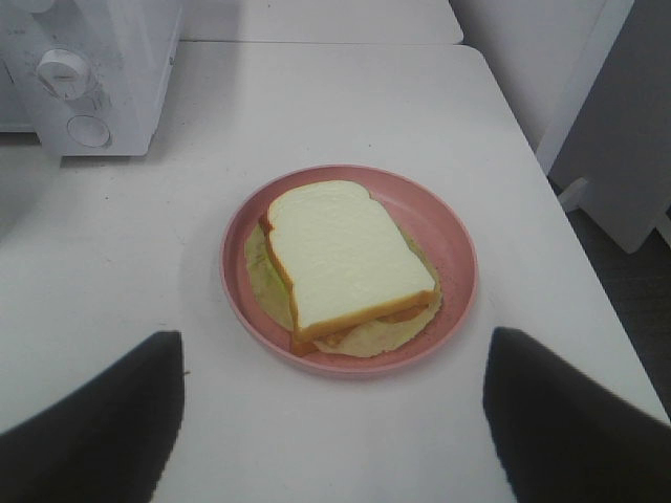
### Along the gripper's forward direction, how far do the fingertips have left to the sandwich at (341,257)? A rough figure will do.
26cm.

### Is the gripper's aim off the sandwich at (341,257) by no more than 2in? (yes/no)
No.

